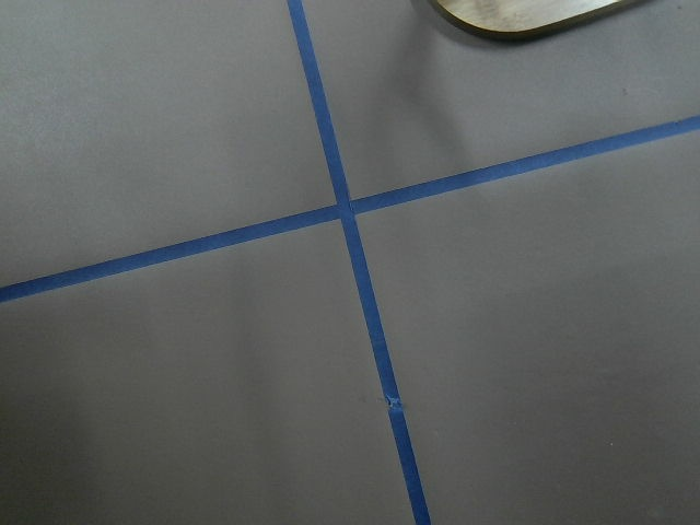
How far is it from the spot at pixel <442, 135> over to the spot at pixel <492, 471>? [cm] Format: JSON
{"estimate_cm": 22.8}
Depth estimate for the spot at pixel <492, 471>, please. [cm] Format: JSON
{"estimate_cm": 33.6}
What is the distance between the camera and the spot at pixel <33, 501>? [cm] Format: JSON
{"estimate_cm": 34.0}
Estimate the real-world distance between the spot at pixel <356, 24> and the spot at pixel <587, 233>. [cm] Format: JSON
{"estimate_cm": 21.4}
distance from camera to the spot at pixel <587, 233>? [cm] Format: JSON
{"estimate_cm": 34.3}
